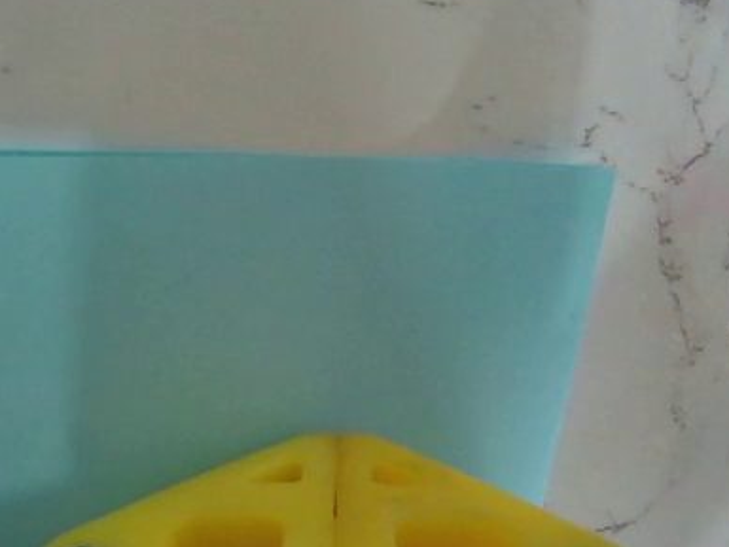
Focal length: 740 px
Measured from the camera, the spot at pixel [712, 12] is 10.4 cm away.
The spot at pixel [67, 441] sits 7.4 cm from the camera.
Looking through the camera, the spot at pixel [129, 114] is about 6.8 cm away.
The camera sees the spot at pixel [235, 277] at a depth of 7.8 cm.
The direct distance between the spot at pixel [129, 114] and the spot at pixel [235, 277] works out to 2.0 cm.
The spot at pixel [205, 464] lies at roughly 8.4 cm from the camera.
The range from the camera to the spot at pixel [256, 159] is 7.5 cm.
